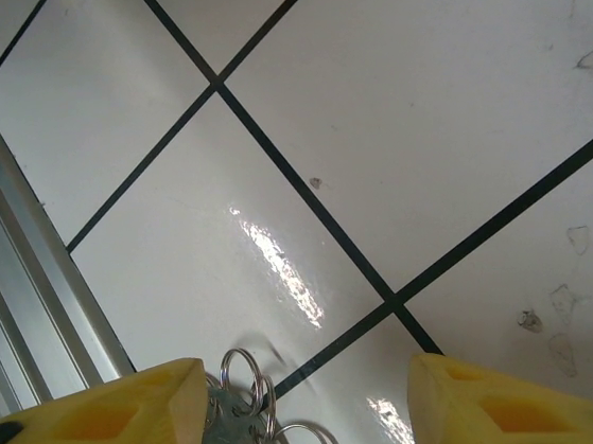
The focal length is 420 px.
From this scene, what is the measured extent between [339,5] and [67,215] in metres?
0.140

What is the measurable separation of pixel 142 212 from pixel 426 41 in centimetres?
11.9

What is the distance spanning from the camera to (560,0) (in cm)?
11.3

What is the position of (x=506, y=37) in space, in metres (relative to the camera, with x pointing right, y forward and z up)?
(0.060, 0.118, 0.052)

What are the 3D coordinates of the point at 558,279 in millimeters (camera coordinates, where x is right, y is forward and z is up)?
(70, 112, -15)

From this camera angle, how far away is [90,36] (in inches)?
7.05

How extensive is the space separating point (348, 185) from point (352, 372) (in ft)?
0.194

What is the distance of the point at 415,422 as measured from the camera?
0.290 feet

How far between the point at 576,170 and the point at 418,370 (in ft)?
0.234

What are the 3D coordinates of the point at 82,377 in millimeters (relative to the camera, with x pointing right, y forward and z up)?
(-90, 175, -66)

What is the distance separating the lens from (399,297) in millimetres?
127

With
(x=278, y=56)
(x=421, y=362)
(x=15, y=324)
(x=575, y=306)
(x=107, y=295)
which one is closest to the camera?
(x=421, y=362)

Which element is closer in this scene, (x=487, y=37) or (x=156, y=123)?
(x=487, y=37)

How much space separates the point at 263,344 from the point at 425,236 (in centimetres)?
6.6

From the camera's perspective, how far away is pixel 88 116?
0.178m

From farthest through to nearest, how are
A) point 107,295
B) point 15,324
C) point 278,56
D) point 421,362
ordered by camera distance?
point 15,324, point 107,295, point 278,56, point 421,362

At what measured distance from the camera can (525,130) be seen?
0.116 meters

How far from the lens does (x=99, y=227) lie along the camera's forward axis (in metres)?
0.174

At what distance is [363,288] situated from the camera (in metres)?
0.131

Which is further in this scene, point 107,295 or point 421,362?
point 107,295

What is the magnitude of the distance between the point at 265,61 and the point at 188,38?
3.6cm

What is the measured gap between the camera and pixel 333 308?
0.442ft

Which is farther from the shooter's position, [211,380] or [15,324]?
[15,324]
